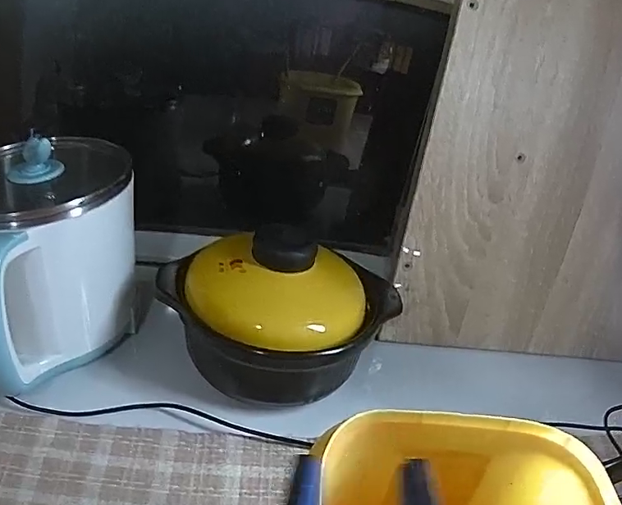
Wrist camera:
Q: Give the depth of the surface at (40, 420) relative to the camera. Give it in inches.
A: Its depth is about 13.0 inches.
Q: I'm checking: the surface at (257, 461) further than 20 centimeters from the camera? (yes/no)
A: Yes
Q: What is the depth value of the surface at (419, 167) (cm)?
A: Roughly 42.4 centimeters.
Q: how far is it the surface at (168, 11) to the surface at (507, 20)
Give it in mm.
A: Straight line: 307 millimeters.
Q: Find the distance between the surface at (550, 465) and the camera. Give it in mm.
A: Approximately 215 millimeters.
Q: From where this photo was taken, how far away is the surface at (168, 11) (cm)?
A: Maybe 44.0 centimeters.
